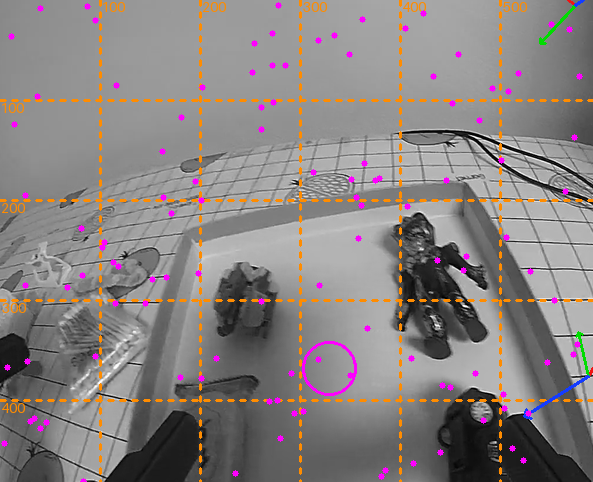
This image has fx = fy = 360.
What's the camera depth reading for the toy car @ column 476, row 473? The camera is separated from the toy car @ column 476, row 473 by 4.4 inches.
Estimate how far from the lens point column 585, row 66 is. The picture puts point column 585, row 66 at a depth of 12.2 inches.
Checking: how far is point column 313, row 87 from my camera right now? Point column 313, row 87 lies at roughly 17.3 inches from the camera.
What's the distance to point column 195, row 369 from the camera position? The estimated depth of point column 195, row 369 from the camera is 8.6 inches.
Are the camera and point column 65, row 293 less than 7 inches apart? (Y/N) N
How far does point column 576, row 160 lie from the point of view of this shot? The z-distance from the camera to point column 576, row 160 is 12.1 inches.
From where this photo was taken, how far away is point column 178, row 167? Point column 178, row 167 appears at a camera distance of 19.1 inches.
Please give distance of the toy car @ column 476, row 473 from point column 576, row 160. The actual distance between the toy car @ column 476, row 473 and point column 576, row 160 is close to 14.3 inches.
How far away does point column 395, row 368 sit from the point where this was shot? From the lens, point column 395, row 368 is about 7.3 inches away.
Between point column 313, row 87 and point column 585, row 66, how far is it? Point column 585, row 66 and point column 313, row 87 sit about 14.1 inches from each other.
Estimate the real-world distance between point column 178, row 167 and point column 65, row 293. The actual distance between point column 178, row 167 and point column 65, row 293 is close to 9.0 inches.
